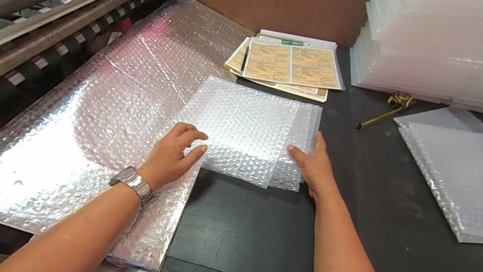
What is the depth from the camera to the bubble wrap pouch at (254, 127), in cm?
46.6
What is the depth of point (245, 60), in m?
0.686
